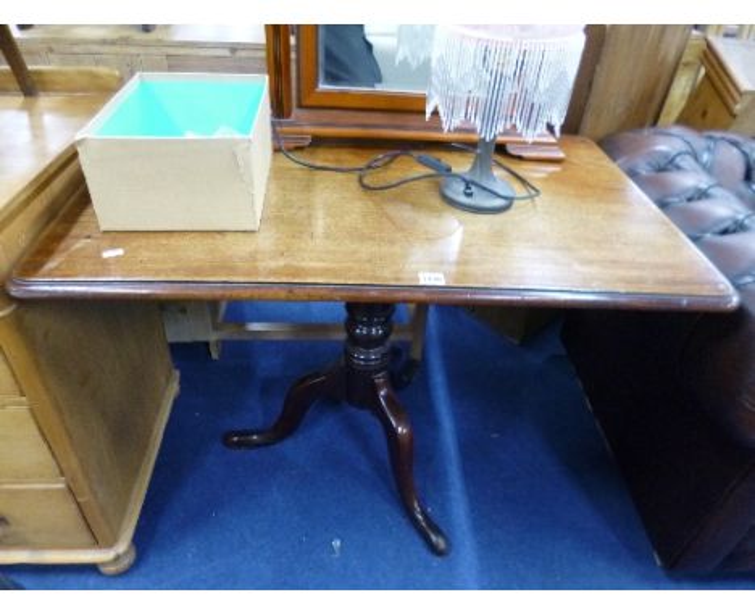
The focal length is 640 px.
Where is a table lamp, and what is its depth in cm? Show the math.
Pixel: (499, 94)
Opposite edges: (454, 205), (526, 26)
Apparent span = √((526 - 454)² + (205 - 26)²) = 193 px
Real span ≈ 26.4 cm
Distance = focal length · real span / apparent span = 640 · 26.4 / 193 = 87.5 cm
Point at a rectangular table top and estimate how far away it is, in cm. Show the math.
Pixel: (402, 247)
Opposite edges: (28, 253), (686, 241)
Apparent span = √((686 - 28)² + (253 - 241)²) = 658 px
Real span ≈ 87.9 cm
Distance = focal length · real span / apparent span = 640 · 87.9 / 658 = 85.5 cm
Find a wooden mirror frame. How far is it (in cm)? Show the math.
Pixel: (362, 105)
Opposite edges: (271, 89), (578, 115)
Apparent span = √((578 - 271)² + (115 - 89)²) = 308 px
Real span ≈ 53.1 cm
Distance = focal length · real span / apparent span = 640 · 53.1 / 308 = 110.3 cm
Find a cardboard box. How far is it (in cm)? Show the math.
Pixel: (179, 154)
Opposite edges: (84, 176), (270, 129)
Apparent span = √((270 - 84)² + (176 - 129)²) = 192 px
Real span ≈ 25.2 cm
Distance = focal length · real span / apparent span = 640 · 25.2 / 192 = 84.0 cm
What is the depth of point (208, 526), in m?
1.251
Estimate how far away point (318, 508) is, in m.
1.291
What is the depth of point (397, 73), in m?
1.088
